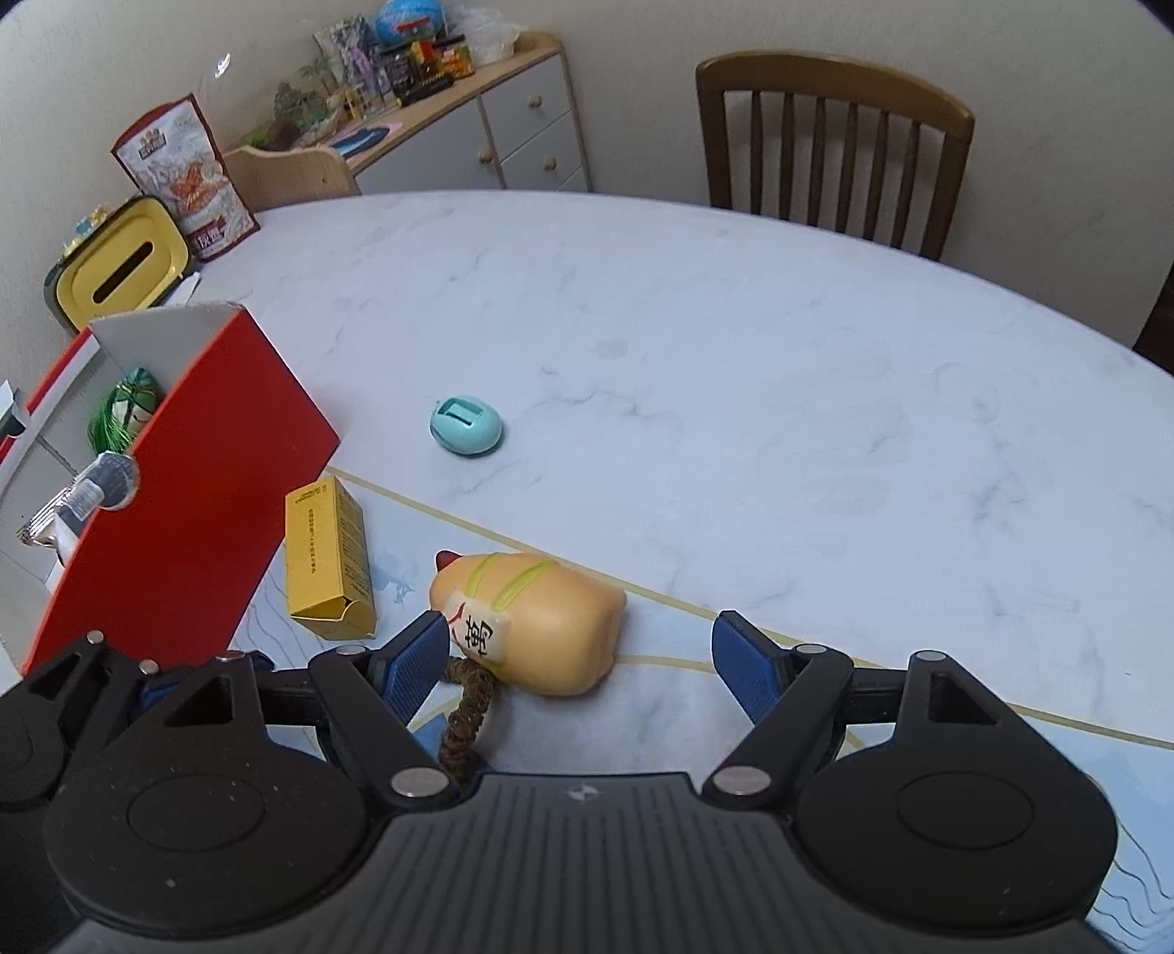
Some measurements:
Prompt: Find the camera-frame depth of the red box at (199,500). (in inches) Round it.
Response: 9 inches

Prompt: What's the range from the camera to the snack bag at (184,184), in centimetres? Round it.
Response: 47 centimetres

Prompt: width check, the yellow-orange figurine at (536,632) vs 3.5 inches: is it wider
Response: nope

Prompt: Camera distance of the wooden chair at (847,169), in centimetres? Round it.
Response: 73 centimetres

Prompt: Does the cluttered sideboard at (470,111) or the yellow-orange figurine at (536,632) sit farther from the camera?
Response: the cluttered sideboard

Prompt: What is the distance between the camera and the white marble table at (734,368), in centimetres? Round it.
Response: 29 centimetres

